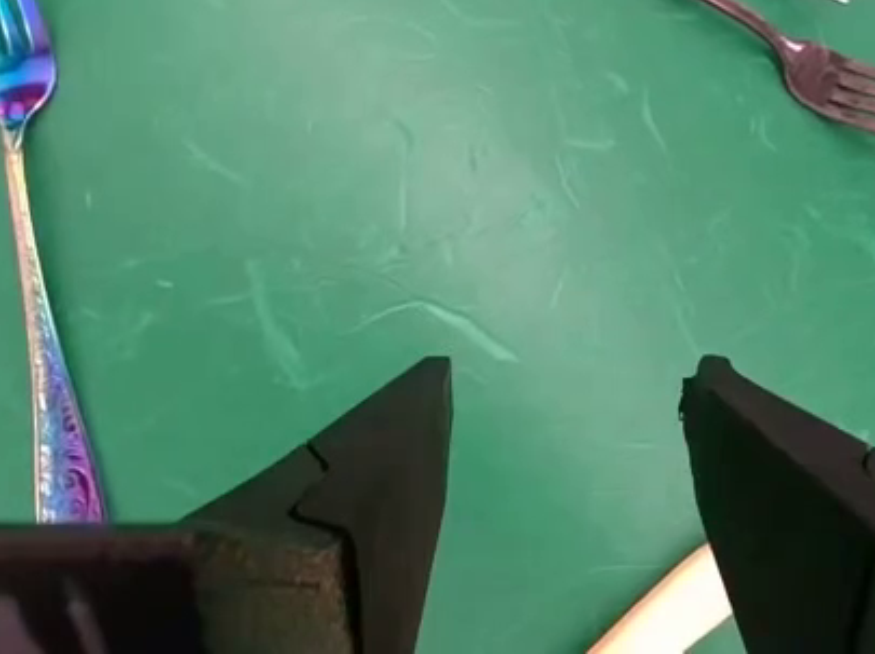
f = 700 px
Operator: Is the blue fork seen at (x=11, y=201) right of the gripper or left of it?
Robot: Looks like left.
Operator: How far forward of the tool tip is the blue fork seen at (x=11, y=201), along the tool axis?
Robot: Estimated 9.7cm.
